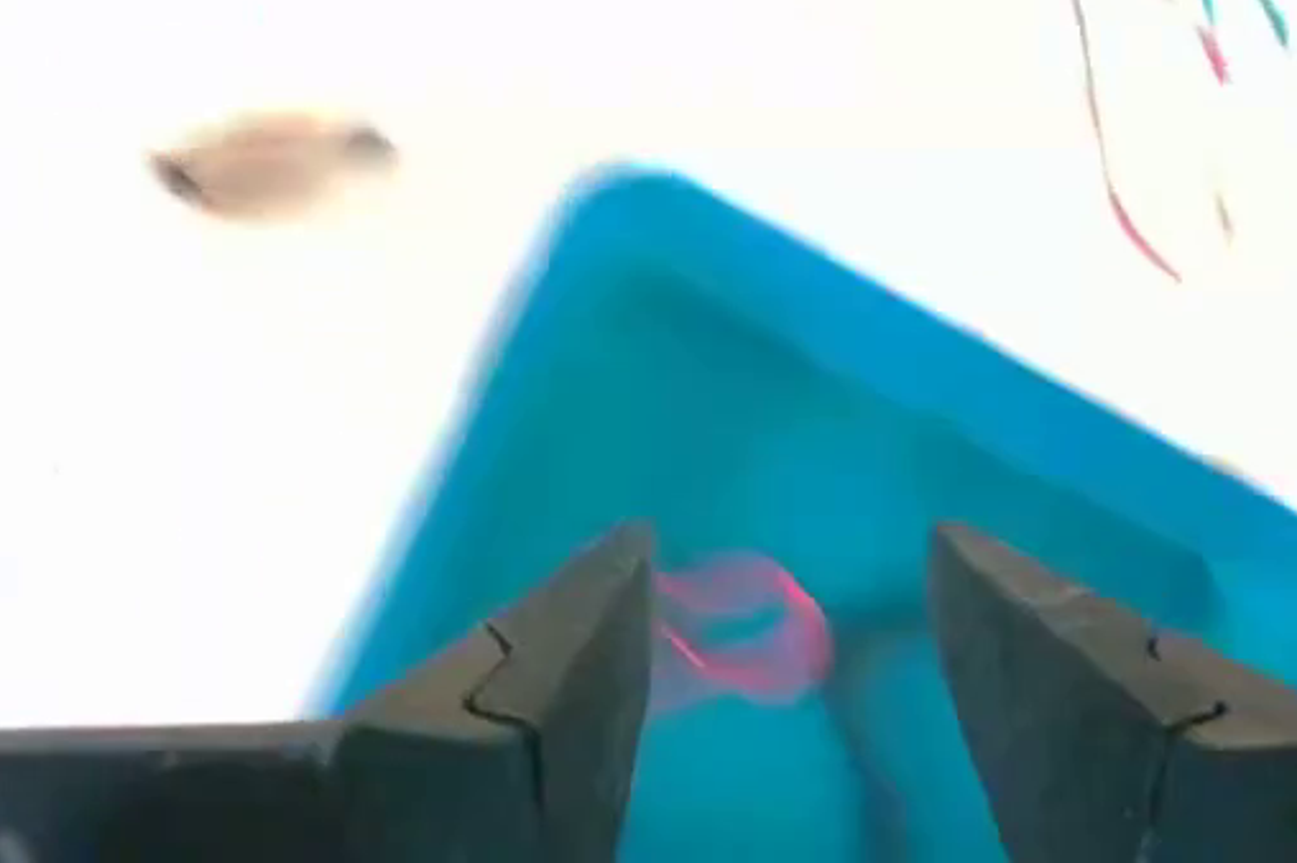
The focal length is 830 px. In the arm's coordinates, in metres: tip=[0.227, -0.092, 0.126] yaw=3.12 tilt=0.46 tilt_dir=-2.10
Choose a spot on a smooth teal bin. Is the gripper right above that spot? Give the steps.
Smooth teal bin: pixel (731, 399)
Where the gripper would land: (656, 503)
Offset right in the image ≈ 0.021 m
Offset up in the image ≈ 0.028 m
Image right, in the arm's axes = (cos(yaw), sin(yaw)) = (cos(3.12), sin(3.12)) = (-1.000, 0.022)
Image up, in the arm's axes = (-sin(yaw), cos(yaw)) = (-0.022, -1.000)
Move = offset right · image right + offset up · image up = 0.021 · (-1.000, 0.022) + 0.028 · (-0.022, -1.000) = (-0.022, -0.028) m
Goal = tip + move = (0.227, -0.092) + (-0.022, -0.028) = (0.205, -0.120) m
Length of the move = √((-0.022)² + (-0.028)²) = 0.036 m
Lined up (within 0.02 m)? 0.036 ≥ 0.02, so no
